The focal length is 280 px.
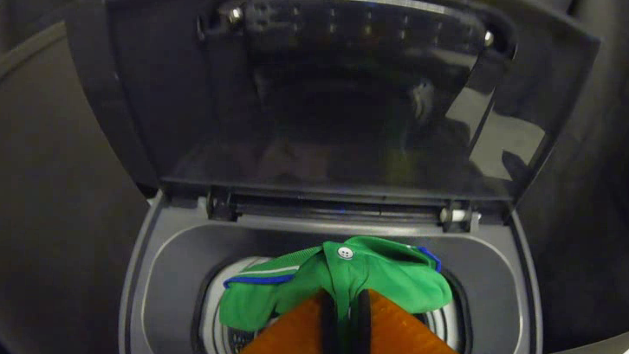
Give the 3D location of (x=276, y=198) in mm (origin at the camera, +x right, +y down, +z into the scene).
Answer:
(-39, 25, 286)

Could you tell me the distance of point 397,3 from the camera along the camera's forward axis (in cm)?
14.2

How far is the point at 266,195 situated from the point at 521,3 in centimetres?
29.8

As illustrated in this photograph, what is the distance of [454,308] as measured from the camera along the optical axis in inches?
10.73

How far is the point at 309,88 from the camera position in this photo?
7.69 inches

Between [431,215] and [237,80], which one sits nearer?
[237,80]

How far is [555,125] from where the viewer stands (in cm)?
19.2

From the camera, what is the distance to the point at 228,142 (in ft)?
0.785

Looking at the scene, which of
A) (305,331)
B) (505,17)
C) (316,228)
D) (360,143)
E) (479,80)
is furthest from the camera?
(316,228)

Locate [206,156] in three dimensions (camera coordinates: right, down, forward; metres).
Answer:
(-0.102, -0.022, 0.254)

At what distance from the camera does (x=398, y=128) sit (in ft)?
0.708

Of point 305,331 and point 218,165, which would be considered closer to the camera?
point 305,331

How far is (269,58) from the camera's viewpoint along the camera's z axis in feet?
0.586

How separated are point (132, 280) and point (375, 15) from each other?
34.1 cm

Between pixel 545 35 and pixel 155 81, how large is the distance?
311 millimetres

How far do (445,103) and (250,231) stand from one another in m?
0.226

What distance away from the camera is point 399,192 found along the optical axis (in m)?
0.269
